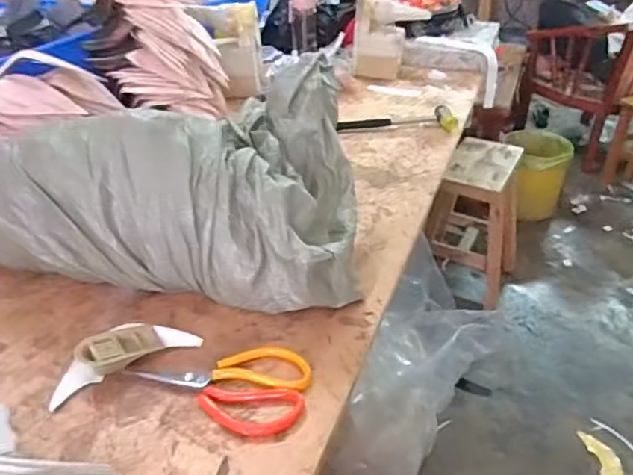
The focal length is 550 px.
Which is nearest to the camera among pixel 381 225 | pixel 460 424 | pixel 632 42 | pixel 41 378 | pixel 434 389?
pixel 41 378

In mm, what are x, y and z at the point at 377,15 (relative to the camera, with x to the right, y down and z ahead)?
(158, -566, 1367)

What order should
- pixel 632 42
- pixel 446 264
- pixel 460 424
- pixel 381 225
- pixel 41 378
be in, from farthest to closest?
pixel 632 42
pixel 446 264
pixel 460 424
pixel 381 225
pixel 41 378

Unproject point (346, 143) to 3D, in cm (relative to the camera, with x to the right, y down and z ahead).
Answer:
(6.4, -19.3, 110.3)

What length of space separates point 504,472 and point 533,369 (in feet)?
1.138

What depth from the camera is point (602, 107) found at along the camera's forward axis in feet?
7.999

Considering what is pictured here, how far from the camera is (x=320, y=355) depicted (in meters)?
0.609

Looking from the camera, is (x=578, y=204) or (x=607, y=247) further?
(x=578, y=204)

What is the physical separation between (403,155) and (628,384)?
99.2 centimetres

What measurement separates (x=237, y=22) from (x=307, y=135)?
60.6 cm

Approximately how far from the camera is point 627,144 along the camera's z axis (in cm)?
236.1

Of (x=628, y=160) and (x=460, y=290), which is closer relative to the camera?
(x=460, y=290)

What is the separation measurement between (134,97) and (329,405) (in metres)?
0.740

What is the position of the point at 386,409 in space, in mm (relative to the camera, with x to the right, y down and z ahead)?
(133, 318, 1012)

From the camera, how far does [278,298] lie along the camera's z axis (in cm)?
63.9

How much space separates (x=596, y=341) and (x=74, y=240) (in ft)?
4.866

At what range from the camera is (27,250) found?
674 millimetres

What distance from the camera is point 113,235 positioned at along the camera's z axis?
0.631 m

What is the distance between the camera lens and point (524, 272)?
1843 mm

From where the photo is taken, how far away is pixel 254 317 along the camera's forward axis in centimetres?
67.1

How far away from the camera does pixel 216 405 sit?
0.559 meters

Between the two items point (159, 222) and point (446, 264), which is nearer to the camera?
point (159, 222)

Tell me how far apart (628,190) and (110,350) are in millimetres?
2365
